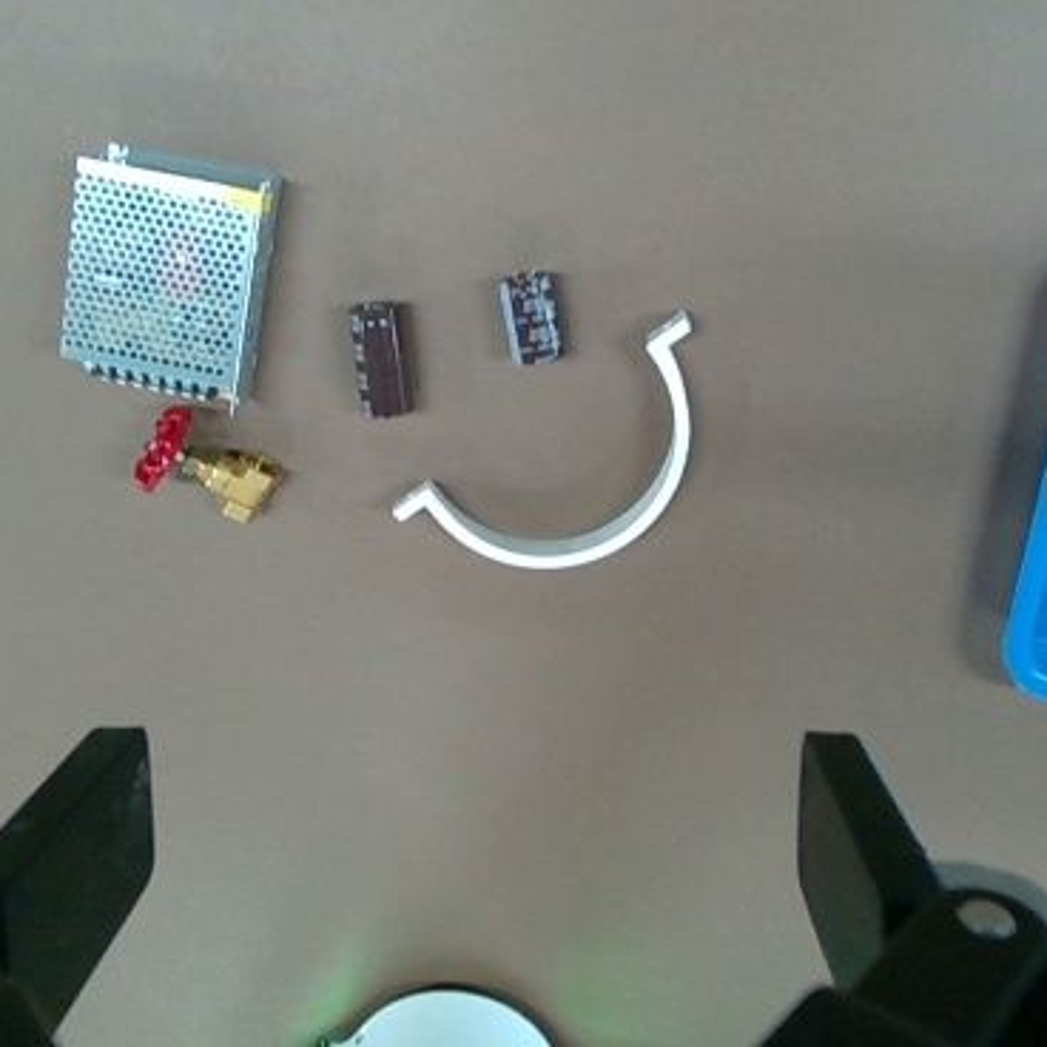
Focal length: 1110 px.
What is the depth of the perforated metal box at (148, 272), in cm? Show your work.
True size ≈ 10.5 cm
Edge pixels: (69, 261), (263, 289)
Size in the image = √((263 − 69)² + (289 − 261)²) = 196 px
Depth = focal length × true size ÷ size in the image = 1110 × 10.5 ÷ 196 = 59.5 cm
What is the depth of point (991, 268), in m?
0.604
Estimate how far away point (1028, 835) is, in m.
0.689
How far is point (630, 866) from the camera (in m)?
0.704
